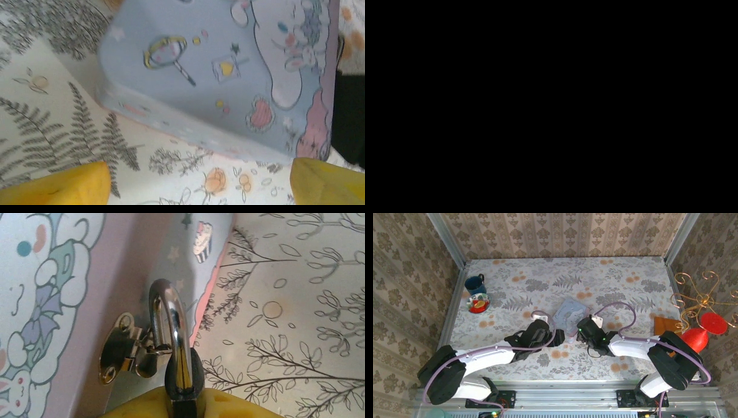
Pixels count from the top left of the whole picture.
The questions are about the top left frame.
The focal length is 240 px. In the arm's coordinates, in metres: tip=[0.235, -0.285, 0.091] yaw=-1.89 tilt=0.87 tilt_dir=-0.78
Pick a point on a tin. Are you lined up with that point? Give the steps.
Tin: at (231, 43)
Going straight down, the gripper lands at: (148, 167)
Offset right in the image ≈ 0.018 m
Offset up in the image ≈ 0.061 m
Image right, in the arm's axes = (cos(yaw), sin(yaw)) = (cos(-1.89), sin(-1.89)) = (-0.314, -0.949)
Image up, in the arm's axes = (-sin(yaw), cos(yaw)) = (0.949, -0.314)
Move = offset right × image right + offset up × image up = 0.018 × (-0.314, -0.949) + 0.061 × (0.949, -0.314) = (0.052, -0.036) m
New position = tip + move = (0.235, -0.285) + (0.052, -0.036) = (0.287, -0.321) m
Distance to move = √(0.052² + (-0.036)²) = 0.063 m
Lined up (within 0.02 m)? 0.063 ≥ 0.02, so no
